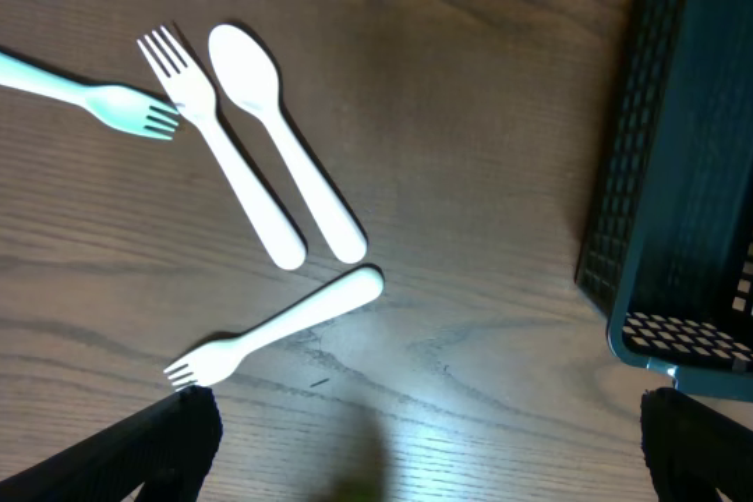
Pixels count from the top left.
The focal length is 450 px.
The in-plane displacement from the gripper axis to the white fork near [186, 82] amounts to 144 mm to the left and 44 mm up.
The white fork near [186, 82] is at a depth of 274 mm.
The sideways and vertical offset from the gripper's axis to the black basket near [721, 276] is 205 mm to the right and 79 mm down.
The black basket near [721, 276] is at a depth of 309 mm.
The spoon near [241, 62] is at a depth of 271 mm.
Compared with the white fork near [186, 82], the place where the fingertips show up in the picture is lower.
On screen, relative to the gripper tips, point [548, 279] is higher.
